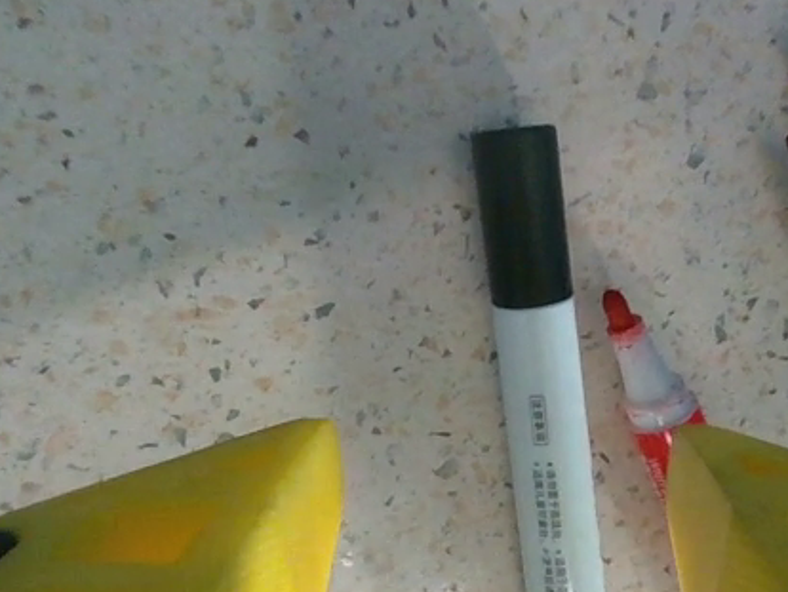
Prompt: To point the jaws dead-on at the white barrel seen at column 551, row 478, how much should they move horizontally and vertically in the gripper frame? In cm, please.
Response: 0.9 cm right and 3.2 cm down

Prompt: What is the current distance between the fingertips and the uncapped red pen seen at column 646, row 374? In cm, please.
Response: 6.2 cm

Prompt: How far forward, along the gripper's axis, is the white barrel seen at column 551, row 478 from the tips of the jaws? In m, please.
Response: 0.026 m

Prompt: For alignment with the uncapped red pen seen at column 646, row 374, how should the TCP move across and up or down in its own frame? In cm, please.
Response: 2.8 cm right and 2.7 cm down

